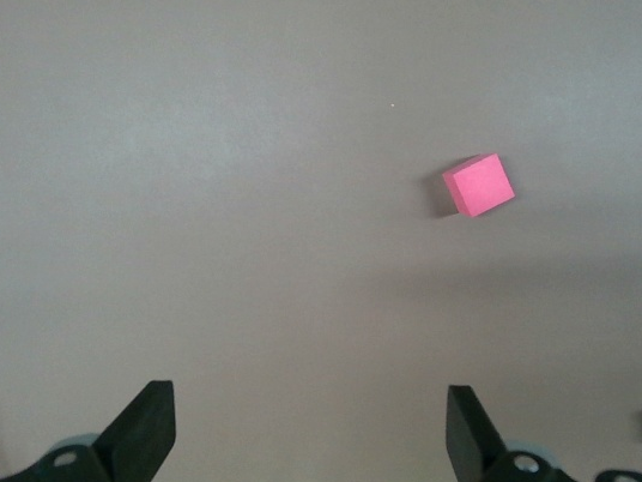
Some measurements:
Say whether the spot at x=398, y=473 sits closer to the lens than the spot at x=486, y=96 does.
No
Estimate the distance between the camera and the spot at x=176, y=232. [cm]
The camera sees the spot at x=176, y=232 at a depth of 65.2 cm.
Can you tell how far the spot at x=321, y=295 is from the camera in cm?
The spot at x=321, y=295 lies at roughly 65.6 cm from the camera.
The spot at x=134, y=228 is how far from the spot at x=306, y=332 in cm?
The distance of the spot at x=306, y=332 from the spot at x=134, y=228 is about 28.0 cm.
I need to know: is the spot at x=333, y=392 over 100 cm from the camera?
No
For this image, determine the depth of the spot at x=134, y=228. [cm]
The camera is separated from the spot at x=134, y=228 by 65.4 cm.
